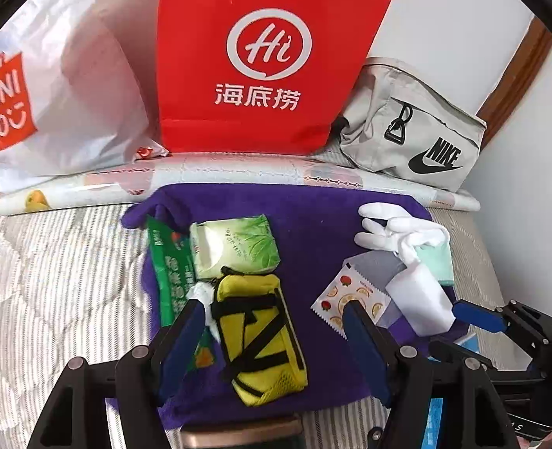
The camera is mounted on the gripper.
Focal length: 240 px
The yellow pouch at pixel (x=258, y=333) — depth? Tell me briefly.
The camera sees the yellow pouch at pixel (x=258, y=333) at a depth of 0.163 m.

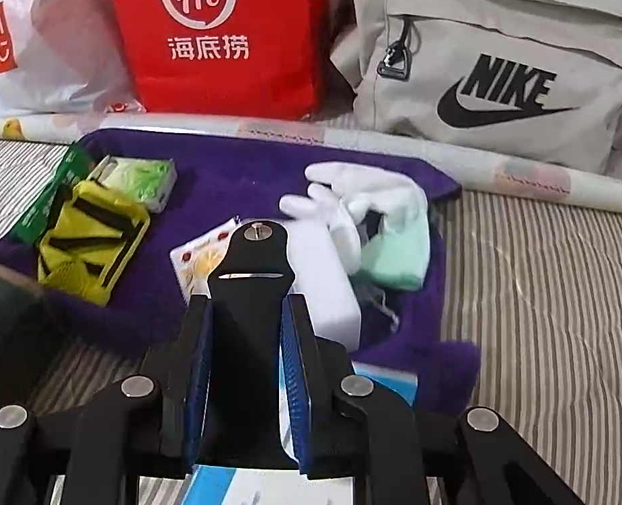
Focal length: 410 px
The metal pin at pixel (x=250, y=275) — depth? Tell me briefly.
The camera sees the metal pin at pixel (x=250, y=275) at a depth of 0.132 m.

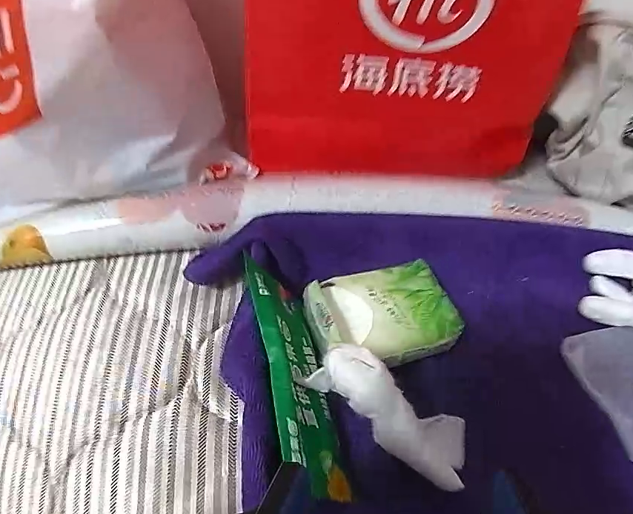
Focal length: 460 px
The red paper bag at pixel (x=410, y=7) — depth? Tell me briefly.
The camera sees the red paper bag at pixel (x=410, y=7) at a depth of 0.263 m.

